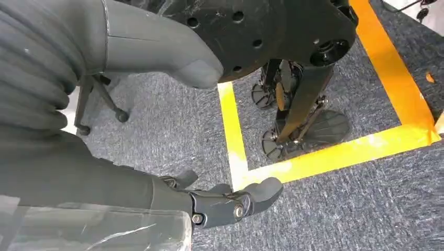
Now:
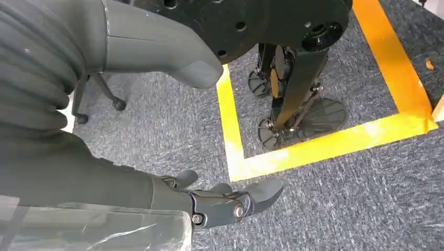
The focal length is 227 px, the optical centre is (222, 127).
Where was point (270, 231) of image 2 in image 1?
[275, 245]
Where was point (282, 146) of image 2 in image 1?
[286, 158]
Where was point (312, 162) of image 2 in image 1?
[316, 174]
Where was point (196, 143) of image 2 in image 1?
[199, 154]
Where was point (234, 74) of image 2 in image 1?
[237, 87]
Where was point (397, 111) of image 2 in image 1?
[400, 123]
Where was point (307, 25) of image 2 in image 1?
[315, 42]
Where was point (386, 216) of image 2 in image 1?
[393, 229]
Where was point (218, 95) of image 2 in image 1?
[221, 107]
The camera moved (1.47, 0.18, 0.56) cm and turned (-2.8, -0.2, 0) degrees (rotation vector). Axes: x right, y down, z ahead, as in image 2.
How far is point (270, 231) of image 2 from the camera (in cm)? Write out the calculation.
Match in image 1: (275, 245)
Lens distortion: small
With the camera's turn undone = (275, 245) rotated by (2.8, 0.2, 0) degrees = (275, 231)
Disparity in x = 275 - 270 = 5 px, too small to triangulate
Depth by eye ≈ 60.1 cm
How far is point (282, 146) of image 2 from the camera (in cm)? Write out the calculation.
Match in image 1: (286, 158)
Lens distortion: small
With the camera's turn undone = (286, 158) rotated by (2.8, 0.2, 0) degrees = (287, 147)
Disparity in x = 287 - 282 = 5 px, too small to triangulate
Depth by eye ≈ 64.8 cm
